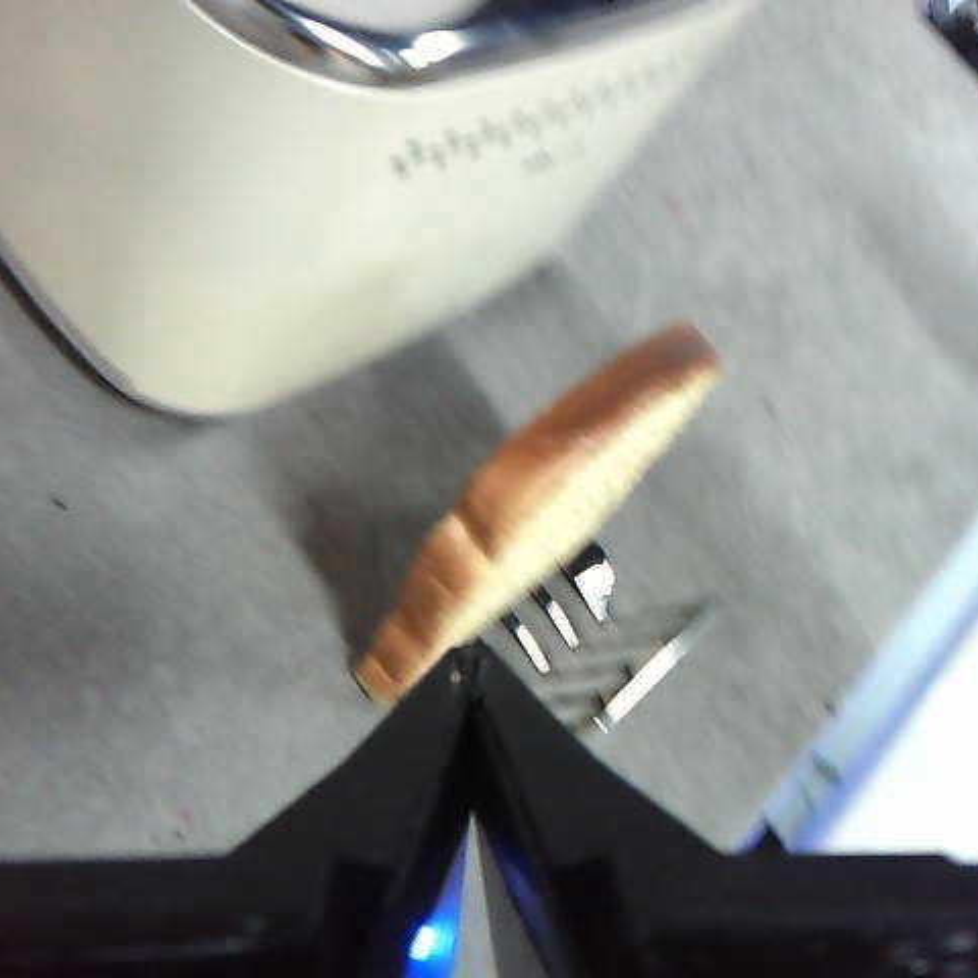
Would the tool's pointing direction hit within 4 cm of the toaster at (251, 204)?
no
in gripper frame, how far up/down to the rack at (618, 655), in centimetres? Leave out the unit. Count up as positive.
-12.6
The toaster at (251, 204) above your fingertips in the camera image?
yes
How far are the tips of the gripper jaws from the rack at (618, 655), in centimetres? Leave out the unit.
26.7
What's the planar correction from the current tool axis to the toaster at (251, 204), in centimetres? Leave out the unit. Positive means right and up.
-5.6, 5.7
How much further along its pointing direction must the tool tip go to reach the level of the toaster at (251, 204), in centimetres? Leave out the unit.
13.7
